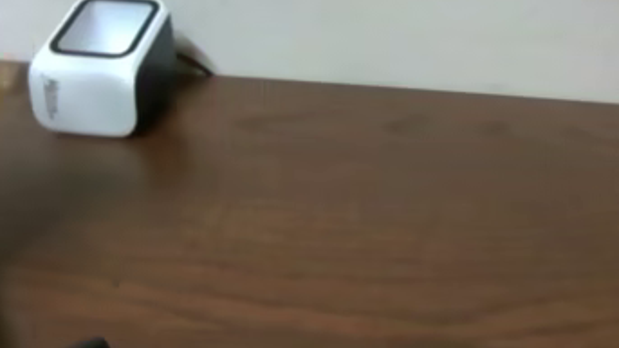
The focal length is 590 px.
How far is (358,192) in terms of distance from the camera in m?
0.447

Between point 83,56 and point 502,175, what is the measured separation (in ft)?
1.146

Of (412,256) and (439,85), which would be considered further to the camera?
(439,85)

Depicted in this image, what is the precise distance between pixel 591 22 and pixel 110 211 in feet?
1.526

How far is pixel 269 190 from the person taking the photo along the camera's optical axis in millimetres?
451

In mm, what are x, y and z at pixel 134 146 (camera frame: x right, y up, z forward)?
(-141, 22, 509)

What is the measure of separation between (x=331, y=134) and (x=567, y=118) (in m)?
0.240

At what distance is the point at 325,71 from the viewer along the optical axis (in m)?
0.615

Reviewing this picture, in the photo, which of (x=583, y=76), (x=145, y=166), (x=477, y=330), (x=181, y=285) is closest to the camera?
(x=477, y=330)

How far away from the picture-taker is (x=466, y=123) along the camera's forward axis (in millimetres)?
548

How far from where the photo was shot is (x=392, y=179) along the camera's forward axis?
0.462 m

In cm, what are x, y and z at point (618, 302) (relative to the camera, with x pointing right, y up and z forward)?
(19.0, -8.0, 33.7)

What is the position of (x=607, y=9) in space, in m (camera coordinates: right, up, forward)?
(0.293, 0.163, 0.538)

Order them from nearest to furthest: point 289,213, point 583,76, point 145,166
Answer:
1. point 289,213
2. point 145,166
3. point 583,76

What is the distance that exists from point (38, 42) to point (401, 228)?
44.7 centimetres

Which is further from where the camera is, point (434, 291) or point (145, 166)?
point (145, 166)

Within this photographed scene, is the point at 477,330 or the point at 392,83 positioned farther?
the point at 392,83

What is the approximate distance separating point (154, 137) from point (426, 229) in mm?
251

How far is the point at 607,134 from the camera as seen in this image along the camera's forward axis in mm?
530

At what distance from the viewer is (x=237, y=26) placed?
603mm

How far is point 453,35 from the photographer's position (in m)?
0.574

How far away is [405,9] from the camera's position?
1.864ft

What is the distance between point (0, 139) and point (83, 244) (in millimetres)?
175
